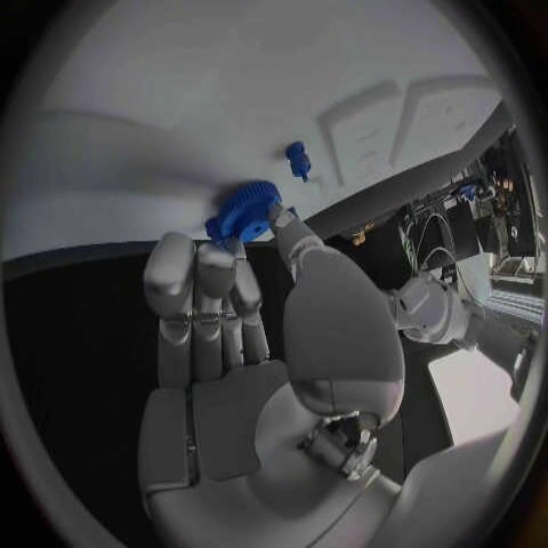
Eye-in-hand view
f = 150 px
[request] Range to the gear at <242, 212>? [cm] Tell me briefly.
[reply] Its depth is about 11.9 cm.
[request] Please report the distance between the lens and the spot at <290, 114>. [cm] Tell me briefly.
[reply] 6.5 cm, roughly.
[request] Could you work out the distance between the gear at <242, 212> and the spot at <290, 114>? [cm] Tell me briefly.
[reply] That's roughly 7.0 cm.
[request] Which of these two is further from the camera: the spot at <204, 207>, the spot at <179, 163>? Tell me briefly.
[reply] The spot at <204, 207>, it's more distant.
